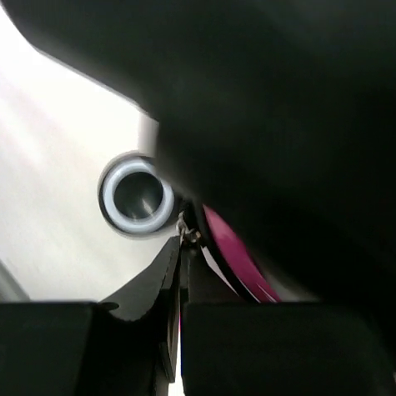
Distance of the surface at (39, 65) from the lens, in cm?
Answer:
28.9 cm or so.
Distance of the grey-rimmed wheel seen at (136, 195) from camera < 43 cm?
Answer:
yep
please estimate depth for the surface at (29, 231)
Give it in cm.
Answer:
Estimated at 25.8 cm.
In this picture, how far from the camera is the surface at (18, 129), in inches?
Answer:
Looks like 10.9 in.
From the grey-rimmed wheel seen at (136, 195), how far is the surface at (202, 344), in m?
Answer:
My estimate is 0.227 m.
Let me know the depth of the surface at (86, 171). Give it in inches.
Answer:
10.4 in.
